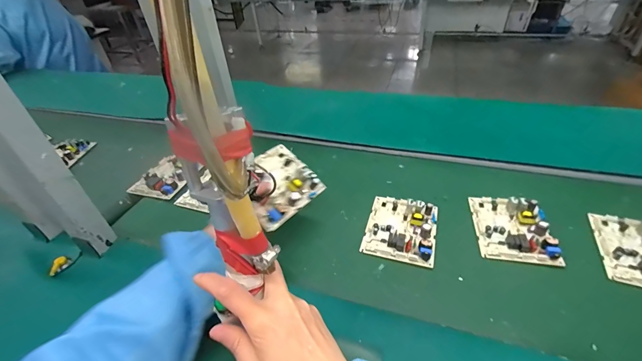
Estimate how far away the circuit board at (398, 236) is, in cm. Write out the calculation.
Opposite edges: (364, 230), (435, 246)
Physical size ≈ 13.0 cm
Apparent size = √((435 - 364)² + (246 - 230)²) = 73 px
Focal length ≈ 310 px
Distance from the camera = focal length × physical size / apparent size = 310 × 13.0 / 73 = 55.2 cm
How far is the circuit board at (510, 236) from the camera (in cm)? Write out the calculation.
Opposite edges: (468, 197), (565, 266)
Physical size ≈ 20.6 cm
Apparent size = √((565 - 468)² + (266 - 197)²) = 119 px
Distance from the camera = focal length × physical size / apparent size = 310 × 20.6 / 119 = 53.7 cm
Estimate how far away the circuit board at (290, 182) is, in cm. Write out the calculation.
Opposite edges: (261, 226), (320, 178)
Physical size ≈ 12.7 cm
Apparent size = √((320 - 261)² + (226 - 178)²) = 76 px
Distance from the camera = focal length × physical size / apparent size = 310 × 12.7 / 76 = 51.8 cm
